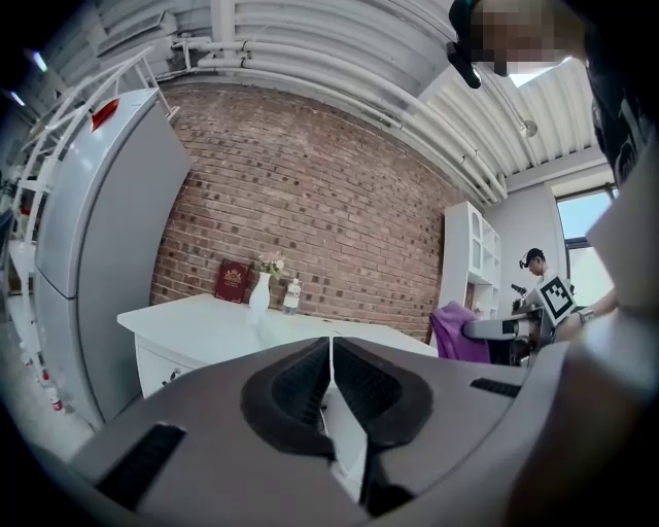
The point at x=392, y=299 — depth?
I'd say 1.141 meters.

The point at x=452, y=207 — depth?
I'd say 1.252 meters.

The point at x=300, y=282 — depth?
I'd say 0.944 meters.

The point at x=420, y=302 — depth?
I'd say 1.233 meters.

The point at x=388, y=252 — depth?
I'd say 1.156 meters.

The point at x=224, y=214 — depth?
I'd say 0.829 meters.

